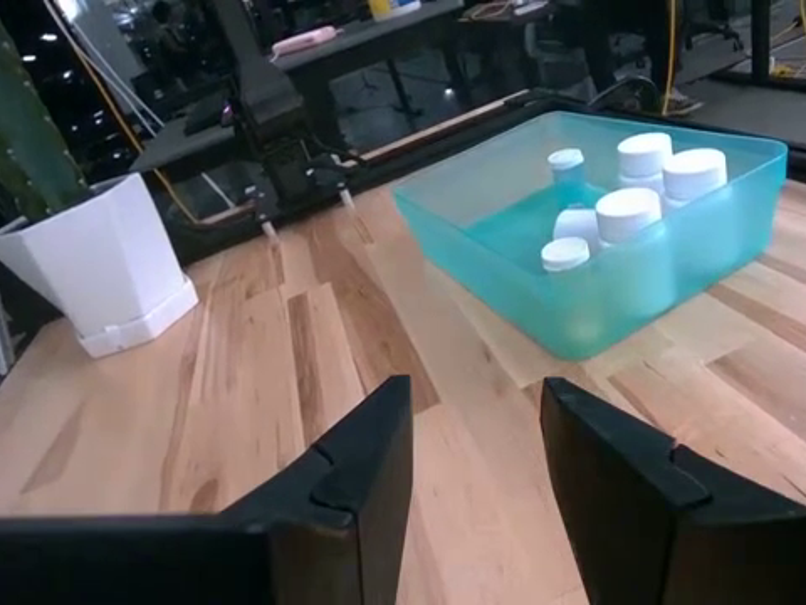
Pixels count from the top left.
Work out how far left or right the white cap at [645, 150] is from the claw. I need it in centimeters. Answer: 13.3 centimeters to the right
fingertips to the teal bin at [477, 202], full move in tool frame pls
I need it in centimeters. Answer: 3.1 centimeters to the right, then 3.9 centimeters down, then 44.0 centimeters forward
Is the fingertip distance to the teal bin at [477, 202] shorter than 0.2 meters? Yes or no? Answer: no
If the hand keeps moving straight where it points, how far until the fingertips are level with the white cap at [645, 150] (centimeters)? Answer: 28.7 centimeters
